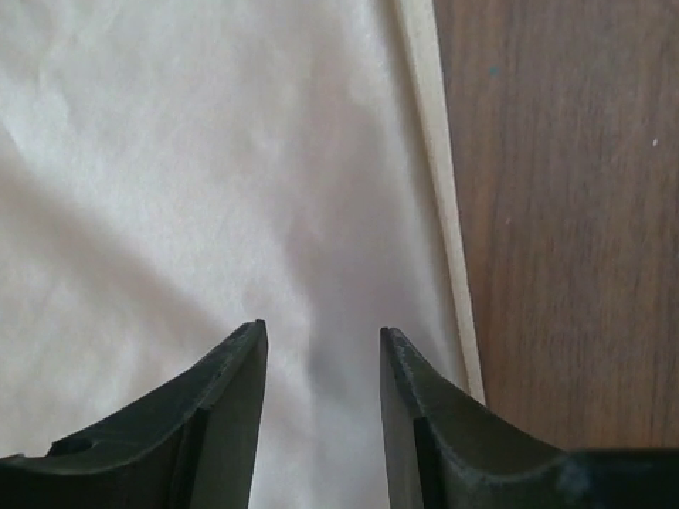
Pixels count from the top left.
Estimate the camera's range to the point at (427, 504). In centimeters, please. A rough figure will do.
6

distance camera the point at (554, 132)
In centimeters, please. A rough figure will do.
17

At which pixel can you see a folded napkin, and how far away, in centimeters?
(145, 143), 20 cm

